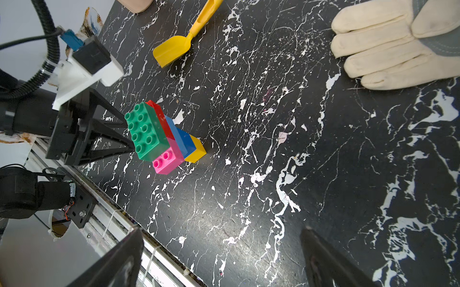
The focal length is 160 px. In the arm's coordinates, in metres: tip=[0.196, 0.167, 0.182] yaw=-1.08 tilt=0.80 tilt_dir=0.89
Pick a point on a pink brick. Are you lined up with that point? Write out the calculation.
Pink brick: at (170, 159)
Going straight down, the gripper lands at: (265, 209)
Gap right in the image: about -0.092 m
Gap up in the image: about 0.058 m
Image right, in the arm's axes = (cos(yaw), sin(yaw)) = (cos(-1.08), sin(-1.08)) = (0.471, -0.882)
Image up, in the arm's axes = (-sin(yaw), cos(yaw)) = (0.882, 0.471)
Move = gap right * image right + gap up * image up = -0.092 * (0.471, -0.882) + 0.058 * (0.882, 0.471) = (0.008, 0.108) m
Target = tip + move = (0.196, 0.167) + (0.008, 0.108) = (0.204, 0.275) m
Distance to move = sqrt(0.008^2 + 0.108^2) = 0.108 m
Lined up (within 0.02 m)? 0.108 >= 0.02, so no
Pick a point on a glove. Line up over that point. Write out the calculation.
Glove: at (405, 51)
Going straight down, the gripper lands at: (265, 209)
Gap right in the image: about 0.196 m
Gap up in the image: about 0.195 m
Image right, in the arm's axes = (cos(yaw), sin(yaw)) = (cos(-1.08), sin(-1.08)) = (0.471, -0.882)
Image up, in the arm's axes = (-sin(yaw), cos(yaw)) = (0.882, 0.471)
Move = gap right * image right + gap up * image up = 0.196 * (0.471, -0.882) + 0.195 * (0.882, 0.471) = (0.264, -0.081) m
Target = tip + move = (0.196, 0.167) + (0.264, -0.081) = (0.460, 0.086) m
Distance to move = sqrt(0.264^2 + (-0.081)^2) = 0.276 m
Lined up before the move (within 0.02 m)? 0.276 >= 0.02, so no
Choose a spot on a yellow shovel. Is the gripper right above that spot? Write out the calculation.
Yellow shovel: at (168, 52)
Going straight down, the gripper lands at: (265, 209)
Gap right in the image: about -0.199 m
Gap up in the image: about 0.317 m
Image right, in the arm's axes = (cos(yaw), sin(yaw)) = (cos(-1.08), sin(-1.08)) = (0.471, -0.882)
Image up, in the arm's axes = (-sin(yaw), cos(yaw)) = (0.882, 0.471)
Move = gap right * image right + gap up * image up = -0.199 * (0.471, -0.882) + 0.317 * (0.882, 0.471) = (0.186, 0.325) m
Target = tip + move = (0.196, 0.167) + (0.186, 0.325) = (0.382, 0.492) m
Distance to move = sqrt(0.186^2 + 0.325^2) = 0.374 m
Lined up (within 0.02 m)? 0.374 >= 0.02, so no
